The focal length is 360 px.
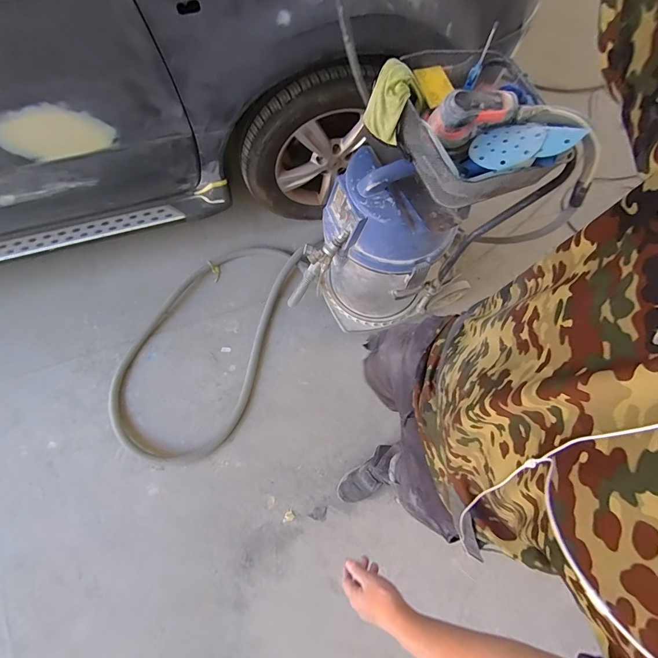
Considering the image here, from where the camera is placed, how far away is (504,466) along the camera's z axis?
0.350 meters

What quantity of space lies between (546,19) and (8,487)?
2.488 meters

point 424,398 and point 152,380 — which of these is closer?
point 424,398

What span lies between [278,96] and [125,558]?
1578 millimetres

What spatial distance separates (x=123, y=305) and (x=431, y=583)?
1.525 metres

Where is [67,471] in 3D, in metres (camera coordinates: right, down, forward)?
(-0.928, 0.505, 1.293)

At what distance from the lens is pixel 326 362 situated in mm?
1432

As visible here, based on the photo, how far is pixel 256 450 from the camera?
1.348 metres

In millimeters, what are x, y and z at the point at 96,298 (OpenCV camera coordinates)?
(-949, -124, 1487)

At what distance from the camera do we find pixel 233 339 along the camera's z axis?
1460mm

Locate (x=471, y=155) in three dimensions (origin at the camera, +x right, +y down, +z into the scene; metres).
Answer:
(0.311, -0.378, 0.794)

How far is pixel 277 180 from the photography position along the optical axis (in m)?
1.356

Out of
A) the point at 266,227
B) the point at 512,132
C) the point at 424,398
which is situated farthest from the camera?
the point at 266,227

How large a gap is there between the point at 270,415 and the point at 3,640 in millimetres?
1075

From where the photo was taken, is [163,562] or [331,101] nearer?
[331,101]

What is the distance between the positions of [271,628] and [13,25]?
1.714 meters

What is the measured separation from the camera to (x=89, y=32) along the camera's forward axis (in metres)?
0.784

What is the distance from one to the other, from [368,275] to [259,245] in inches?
26.11

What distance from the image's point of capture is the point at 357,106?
1.149m

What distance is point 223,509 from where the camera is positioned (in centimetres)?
128.1

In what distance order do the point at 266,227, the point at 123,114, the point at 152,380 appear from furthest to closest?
1. the point at 266,227
2. the point at 152,380
3. the point at 123,114

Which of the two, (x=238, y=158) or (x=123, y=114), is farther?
(x=238, y=158)

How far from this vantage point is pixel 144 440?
4.414ft
